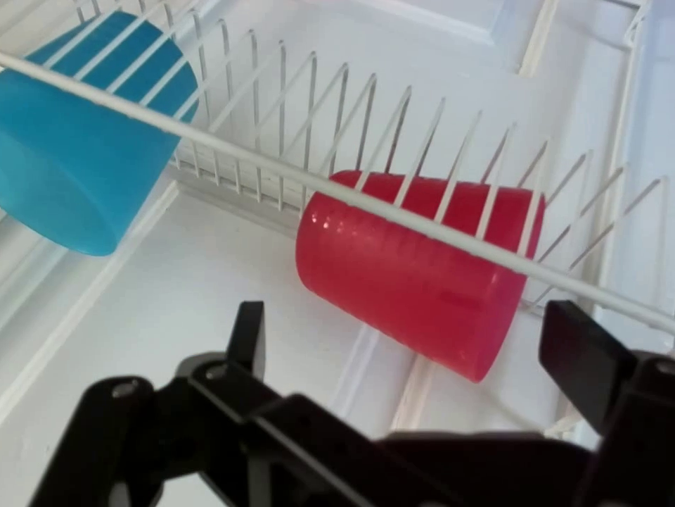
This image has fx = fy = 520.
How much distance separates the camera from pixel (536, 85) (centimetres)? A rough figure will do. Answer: 40 cm
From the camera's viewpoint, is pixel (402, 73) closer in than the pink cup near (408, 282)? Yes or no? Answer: no
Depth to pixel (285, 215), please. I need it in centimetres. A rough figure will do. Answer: 30 cm
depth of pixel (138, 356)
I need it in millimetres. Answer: 250 mm
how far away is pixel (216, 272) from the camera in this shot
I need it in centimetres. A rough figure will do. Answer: 28 cm
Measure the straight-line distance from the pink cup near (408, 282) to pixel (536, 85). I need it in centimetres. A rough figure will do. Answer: 28 cm
